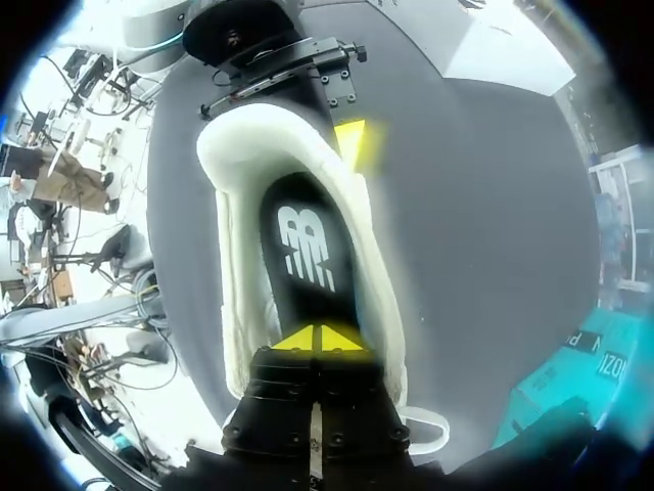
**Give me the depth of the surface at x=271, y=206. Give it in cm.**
13.6 centimeters

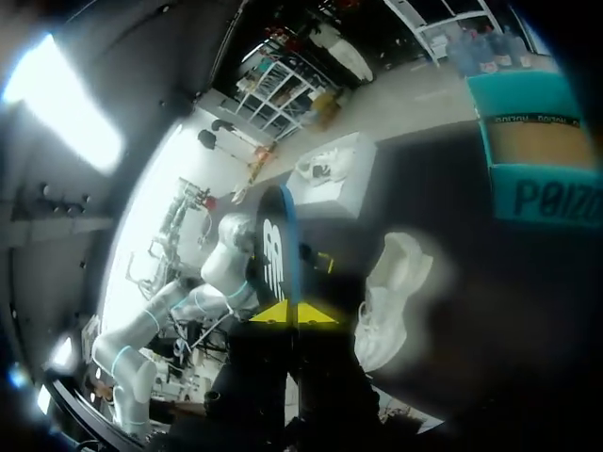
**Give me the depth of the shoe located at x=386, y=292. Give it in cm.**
30.0 centimeters

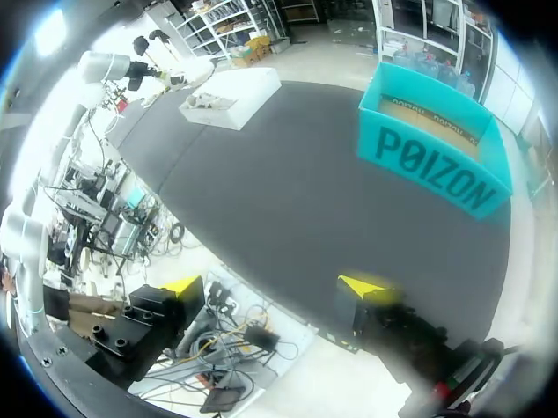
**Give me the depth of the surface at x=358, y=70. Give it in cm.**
177.9 centimeters

